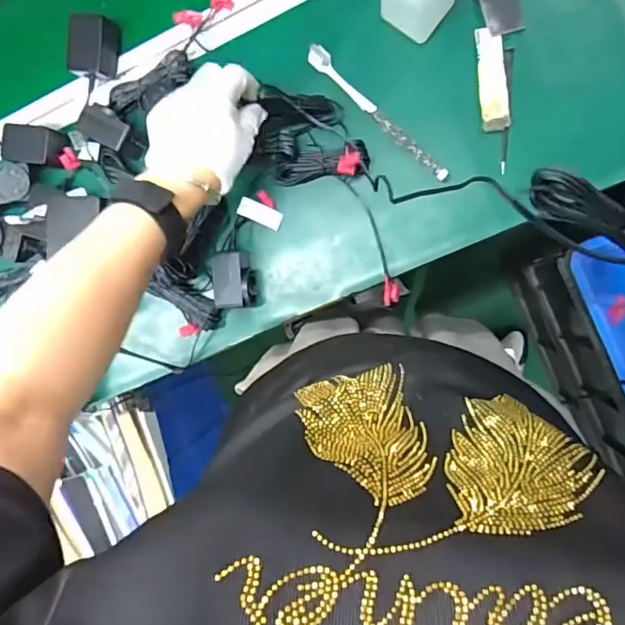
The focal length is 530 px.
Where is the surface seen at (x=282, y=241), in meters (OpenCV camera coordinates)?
(-0.032, -0.074, 0.556)

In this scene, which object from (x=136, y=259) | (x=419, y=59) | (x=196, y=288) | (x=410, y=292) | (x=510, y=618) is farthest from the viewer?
(x=410, y=292)

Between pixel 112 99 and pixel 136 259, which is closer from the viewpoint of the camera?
pixel 136 259

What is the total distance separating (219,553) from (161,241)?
274 millimetres

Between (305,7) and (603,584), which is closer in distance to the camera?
(603,584)

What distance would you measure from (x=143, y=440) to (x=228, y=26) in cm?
57.1

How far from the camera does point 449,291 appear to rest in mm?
1282

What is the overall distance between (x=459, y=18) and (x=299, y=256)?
0.904ft

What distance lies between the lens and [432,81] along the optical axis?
1.668ft

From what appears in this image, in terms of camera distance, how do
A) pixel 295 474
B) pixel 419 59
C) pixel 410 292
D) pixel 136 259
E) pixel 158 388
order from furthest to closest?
pixel 410 292
pixel 158 388
pixel 419 59
pixel 136 259
pixel 295 474

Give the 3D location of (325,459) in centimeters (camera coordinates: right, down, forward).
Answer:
(0.6, 6.6, 24.0)

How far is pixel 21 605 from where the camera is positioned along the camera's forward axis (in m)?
0.20

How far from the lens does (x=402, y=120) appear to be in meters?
0.52

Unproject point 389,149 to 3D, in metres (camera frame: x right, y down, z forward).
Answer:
(0.076, -0.160, 0.516)

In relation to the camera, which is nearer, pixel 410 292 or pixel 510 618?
pixel 510 618

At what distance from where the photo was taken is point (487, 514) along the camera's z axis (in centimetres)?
21.1

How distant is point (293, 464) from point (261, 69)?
1.364ft

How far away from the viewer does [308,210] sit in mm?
542

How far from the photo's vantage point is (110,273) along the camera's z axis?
367 millimetres

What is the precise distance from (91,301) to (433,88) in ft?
1.22

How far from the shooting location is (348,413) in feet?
0.91

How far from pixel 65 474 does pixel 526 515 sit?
84.5cm

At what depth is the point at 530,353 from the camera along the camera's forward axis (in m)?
1.22
